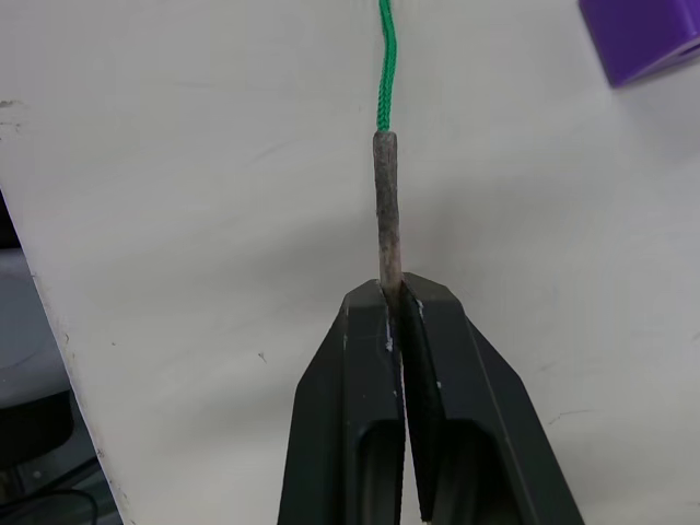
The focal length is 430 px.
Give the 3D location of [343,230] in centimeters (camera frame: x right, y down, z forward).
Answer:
(-0.2, -0.7, 11.2)

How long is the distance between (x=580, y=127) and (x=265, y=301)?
9.7 cm

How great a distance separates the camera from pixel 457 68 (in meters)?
0.114

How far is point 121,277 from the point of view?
0.114 meters

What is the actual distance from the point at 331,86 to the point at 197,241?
0.179ft

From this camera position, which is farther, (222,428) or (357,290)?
(222,428)

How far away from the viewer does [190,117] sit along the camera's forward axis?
0.115m

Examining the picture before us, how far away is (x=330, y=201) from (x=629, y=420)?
97 mm

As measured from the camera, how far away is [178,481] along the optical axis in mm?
110

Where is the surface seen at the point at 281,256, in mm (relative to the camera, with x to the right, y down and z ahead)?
(-18, -1, 113)

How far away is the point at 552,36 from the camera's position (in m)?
0.117

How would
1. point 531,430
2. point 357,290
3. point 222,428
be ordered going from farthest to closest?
1. point 222,428
2. point 357,290
3. point 531,430

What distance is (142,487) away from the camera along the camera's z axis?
0.360ft

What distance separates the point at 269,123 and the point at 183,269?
45mm

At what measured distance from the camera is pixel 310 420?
0.062 metres

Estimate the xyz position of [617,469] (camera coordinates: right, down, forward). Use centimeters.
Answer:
(7.0, 5.5, 11.0)

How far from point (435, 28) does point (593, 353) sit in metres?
0.096

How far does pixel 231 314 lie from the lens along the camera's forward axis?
0.113 metres

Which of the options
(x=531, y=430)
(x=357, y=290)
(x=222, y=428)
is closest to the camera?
(x=531, y=430)

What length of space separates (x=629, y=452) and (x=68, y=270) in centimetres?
15.6

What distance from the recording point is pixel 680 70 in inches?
4.59

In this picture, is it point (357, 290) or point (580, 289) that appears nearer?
point (357, 290)

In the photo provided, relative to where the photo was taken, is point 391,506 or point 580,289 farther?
point 580,289
